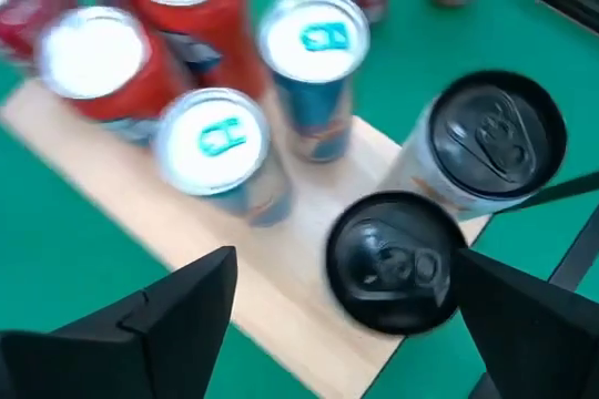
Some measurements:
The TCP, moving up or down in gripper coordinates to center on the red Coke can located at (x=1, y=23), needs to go 0.08 m up.
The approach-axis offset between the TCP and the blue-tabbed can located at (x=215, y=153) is 0.07 m.
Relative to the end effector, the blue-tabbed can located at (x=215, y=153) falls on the left.
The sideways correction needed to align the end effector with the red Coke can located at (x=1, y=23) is 0.19 m to the left.
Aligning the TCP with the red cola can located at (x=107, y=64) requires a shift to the left.
